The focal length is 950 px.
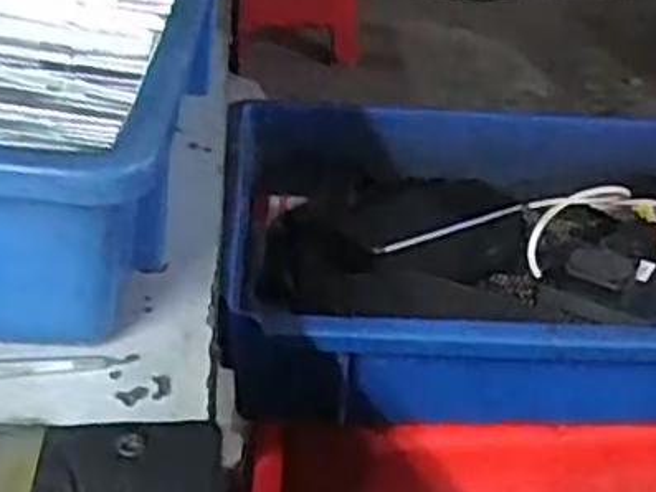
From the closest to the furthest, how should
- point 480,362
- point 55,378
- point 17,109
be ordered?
point 55,378, point 17,109, point 480,362

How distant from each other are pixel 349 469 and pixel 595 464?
0.469 ft

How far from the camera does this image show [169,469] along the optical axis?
27.1 centimetres

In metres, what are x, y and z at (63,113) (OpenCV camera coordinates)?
(-0.115, -0.058, 0.430)

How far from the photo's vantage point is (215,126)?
1.656 ft

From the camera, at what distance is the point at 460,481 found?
1.698 feet

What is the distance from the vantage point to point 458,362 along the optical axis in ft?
1.55

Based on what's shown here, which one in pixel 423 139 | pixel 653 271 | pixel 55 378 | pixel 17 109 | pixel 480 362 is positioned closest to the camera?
pixel 55 378

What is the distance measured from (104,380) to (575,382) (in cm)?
26.2

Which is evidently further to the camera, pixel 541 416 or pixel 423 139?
pixel 423 139

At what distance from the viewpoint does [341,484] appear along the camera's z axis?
508mm

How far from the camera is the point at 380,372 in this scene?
480 mm

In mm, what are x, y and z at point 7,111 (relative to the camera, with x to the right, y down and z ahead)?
(-138, -58, 426)

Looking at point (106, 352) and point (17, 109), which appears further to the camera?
point (17, 109)

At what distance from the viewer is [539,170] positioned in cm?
70.5

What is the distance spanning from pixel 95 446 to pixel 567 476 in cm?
33.4

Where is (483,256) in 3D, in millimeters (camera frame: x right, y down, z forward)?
(102, 7, 614)

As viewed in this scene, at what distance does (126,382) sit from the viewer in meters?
0.32

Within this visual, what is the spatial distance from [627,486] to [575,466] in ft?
0.12

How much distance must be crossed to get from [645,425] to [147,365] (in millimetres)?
318

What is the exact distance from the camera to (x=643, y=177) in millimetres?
717

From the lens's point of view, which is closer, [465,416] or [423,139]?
[465,416]

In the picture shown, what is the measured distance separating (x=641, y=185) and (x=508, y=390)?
0.30 metres
